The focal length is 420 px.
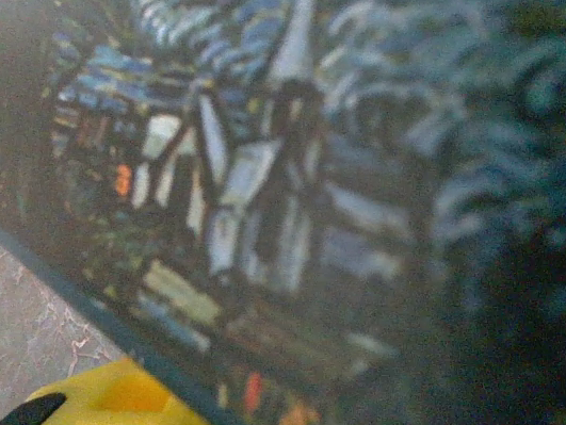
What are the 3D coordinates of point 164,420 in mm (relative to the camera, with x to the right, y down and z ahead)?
(-17, 29, 60)

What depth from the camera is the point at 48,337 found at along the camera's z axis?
0.199 m

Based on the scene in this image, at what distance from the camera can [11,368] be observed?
0.222 m

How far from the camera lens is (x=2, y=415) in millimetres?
225

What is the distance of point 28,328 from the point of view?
0.697ft

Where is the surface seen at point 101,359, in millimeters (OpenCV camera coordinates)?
(-74, 60, 171)

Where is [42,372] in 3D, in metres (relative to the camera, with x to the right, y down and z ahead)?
(-0.115, 0.076, 0.202)

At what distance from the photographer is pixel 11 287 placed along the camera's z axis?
8.94 inches

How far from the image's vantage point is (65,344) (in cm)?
18.9

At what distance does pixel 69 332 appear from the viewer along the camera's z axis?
0.614 ft

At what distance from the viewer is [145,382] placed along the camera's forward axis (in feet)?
0.240

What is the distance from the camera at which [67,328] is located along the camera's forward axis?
0.188 metres
